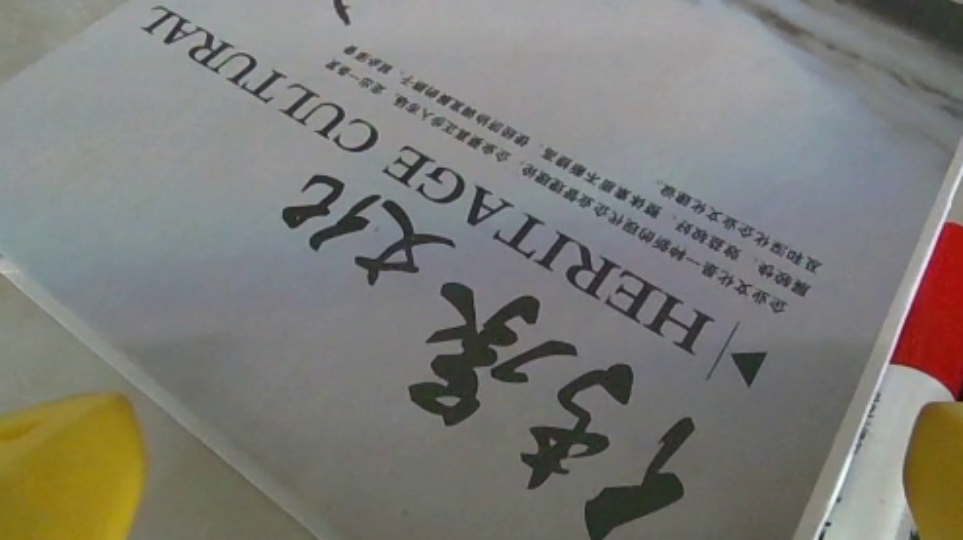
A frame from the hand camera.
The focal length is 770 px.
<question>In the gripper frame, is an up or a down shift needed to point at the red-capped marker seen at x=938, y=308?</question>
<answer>Go down.</answer>
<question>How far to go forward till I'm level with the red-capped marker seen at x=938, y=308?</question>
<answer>About 55 millimetres along the axis.</answer>
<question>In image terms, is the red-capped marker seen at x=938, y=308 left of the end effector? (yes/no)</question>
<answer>No</answer>
